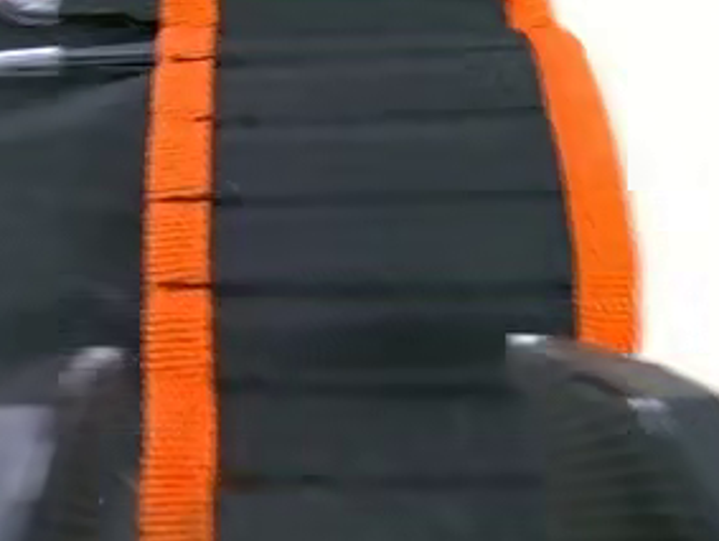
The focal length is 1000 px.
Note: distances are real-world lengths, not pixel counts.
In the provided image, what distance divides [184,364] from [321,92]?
63mm

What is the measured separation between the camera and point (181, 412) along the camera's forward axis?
0.147 meters

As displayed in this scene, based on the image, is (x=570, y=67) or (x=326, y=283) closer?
(x=326, y=283)

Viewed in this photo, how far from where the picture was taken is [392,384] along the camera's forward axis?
15.2cm

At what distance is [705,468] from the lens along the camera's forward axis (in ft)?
0.237

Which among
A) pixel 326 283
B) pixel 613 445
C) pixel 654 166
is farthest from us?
pixel 654 166

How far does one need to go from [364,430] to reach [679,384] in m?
0.070

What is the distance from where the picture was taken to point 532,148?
0.590 feet

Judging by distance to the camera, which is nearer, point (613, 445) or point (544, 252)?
point (613, 445)

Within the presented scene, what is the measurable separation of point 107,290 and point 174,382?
21 mm

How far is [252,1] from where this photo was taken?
0.203 metres

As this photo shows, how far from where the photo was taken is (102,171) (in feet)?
0.567

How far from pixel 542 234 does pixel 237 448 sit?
62 millimetres

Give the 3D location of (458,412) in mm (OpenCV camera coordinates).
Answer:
(14, 21, 151)

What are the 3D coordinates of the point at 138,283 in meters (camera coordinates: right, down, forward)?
(-0.036, 0.002, 0.160)

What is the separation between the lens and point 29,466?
66mm

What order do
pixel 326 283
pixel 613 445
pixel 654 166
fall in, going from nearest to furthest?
pixel 613 445 < pixel 326 283 < pixel 654 166

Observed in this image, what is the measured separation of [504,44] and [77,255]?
0.091 meters

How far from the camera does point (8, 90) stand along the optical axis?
185 mm

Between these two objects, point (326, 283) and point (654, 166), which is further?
point (654, 166)

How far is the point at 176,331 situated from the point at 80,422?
3.12 inches

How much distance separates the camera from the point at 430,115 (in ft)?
0.607

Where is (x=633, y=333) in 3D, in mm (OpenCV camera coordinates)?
(42, 10, 161)
